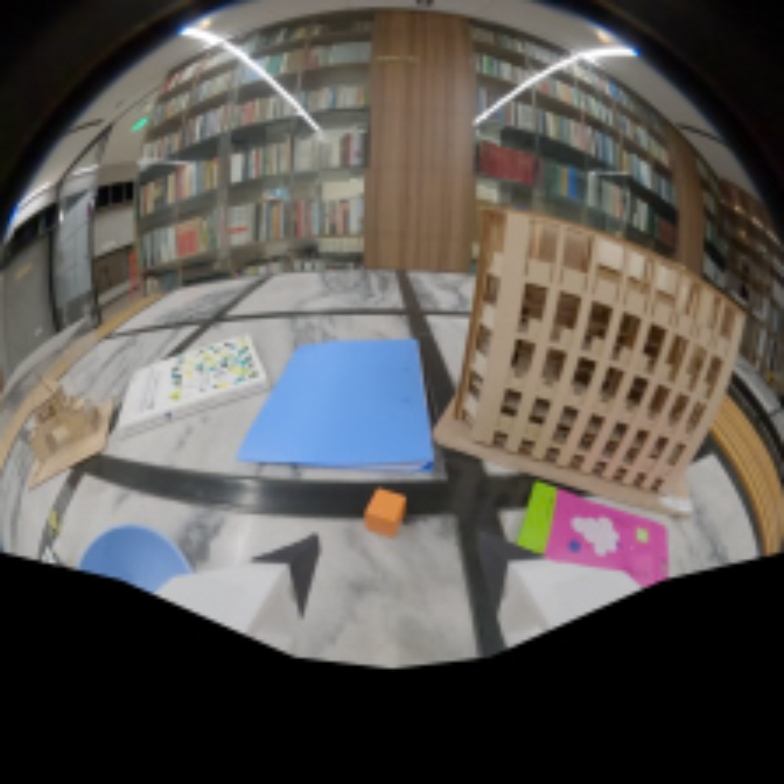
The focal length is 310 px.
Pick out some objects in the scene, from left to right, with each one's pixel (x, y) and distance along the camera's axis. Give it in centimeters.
white patterned book: [218, 372]; 46.1 cm
blue folder: [355, 404]; 41.1 cm
orange cube: [386, 509]; 25.2 cm
pink and green notebook: [558, 526]; 24.8 cm

